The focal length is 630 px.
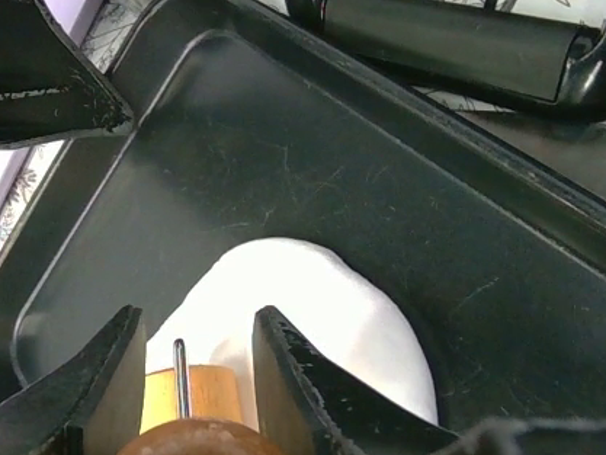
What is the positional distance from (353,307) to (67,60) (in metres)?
0.164

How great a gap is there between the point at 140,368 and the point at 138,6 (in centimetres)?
24.9

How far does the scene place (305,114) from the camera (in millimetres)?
258

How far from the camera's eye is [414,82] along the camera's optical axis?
22.9cm

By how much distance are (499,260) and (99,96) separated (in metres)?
0.188

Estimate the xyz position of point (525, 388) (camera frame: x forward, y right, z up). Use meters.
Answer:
(0.193, 0.064, -0.047)

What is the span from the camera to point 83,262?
313 millimetres

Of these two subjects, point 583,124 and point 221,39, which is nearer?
point 583,124

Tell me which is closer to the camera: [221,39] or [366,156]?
[366,156]

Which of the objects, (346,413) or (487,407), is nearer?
(346,413)

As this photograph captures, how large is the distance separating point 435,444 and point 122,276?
0.803 feet

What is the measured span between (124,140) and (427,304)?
7.07 inches

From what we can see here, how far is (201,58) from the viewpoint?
300mm

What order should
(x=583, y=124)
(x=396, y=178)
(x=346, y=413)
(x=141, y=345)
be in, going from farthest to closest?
(x=396, y=178) > (x=583, y=124) > (x=141, y=345) > (x=346, y=413)

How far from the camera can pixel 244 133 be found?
0.273 m

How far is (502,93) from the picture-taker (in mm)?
204

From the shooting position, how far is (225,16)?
28.3 centimetres

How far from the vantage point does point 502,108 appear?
0.690 feet

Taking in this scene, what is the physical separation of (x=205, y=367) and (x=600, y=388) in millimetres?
123

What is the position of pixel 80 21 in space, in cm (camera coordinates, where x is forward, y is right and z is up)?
(34.4, -12.6, 11.7)

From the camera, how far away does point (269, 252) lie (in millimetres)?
238

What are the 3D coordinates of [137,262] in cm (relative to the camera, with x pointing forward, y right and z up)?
(29.2, -7.9, -1.7)

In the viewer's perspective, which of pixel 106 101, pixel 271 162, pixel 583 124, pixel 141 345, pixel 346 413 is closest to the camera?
pixel 346 413
